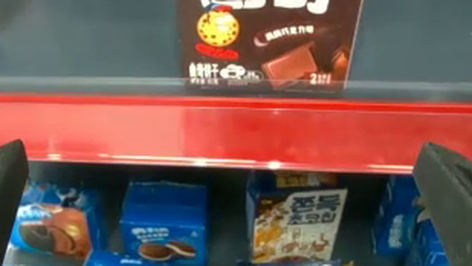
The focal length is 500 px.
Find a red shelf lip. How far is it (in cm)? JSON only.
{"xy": [182, 120], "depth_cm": 28.4}
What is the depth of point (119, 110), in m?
0.29
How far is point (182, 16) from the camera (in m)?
0.25
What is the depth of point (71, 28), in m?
0.33
